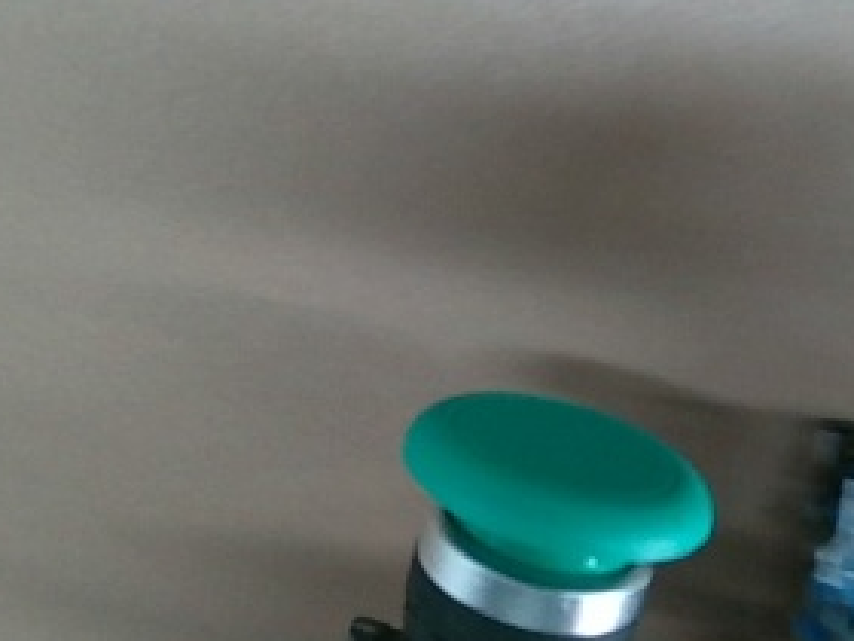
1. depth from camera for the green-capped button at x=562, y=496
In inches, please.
5.3 in
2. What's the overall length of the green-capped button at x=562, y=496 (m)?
0.037 m
